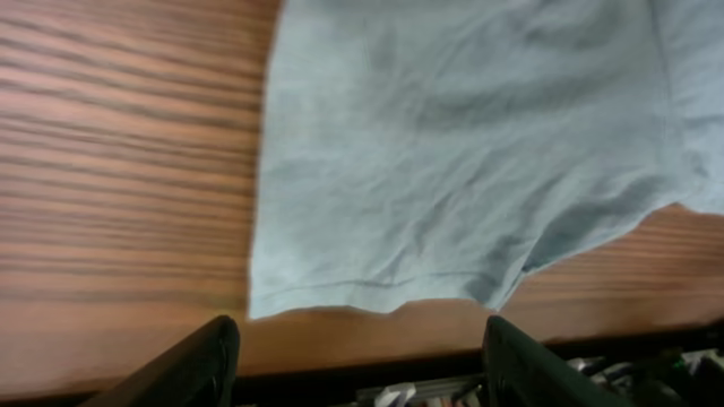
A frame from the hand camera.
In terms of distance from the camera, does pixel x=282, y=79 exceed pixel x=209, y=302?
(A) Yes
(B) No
(B)
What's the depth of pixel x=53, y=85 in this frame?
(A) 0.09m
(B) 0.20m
(A)
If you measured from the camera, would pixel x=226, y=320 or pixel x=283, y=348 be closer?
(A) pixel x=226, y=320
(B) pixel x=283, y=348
(A)
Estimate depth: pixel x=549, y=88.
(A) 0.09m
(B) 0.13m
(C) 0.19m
(B)
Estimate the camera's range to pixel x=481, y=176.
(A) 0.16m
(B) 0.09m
(A)
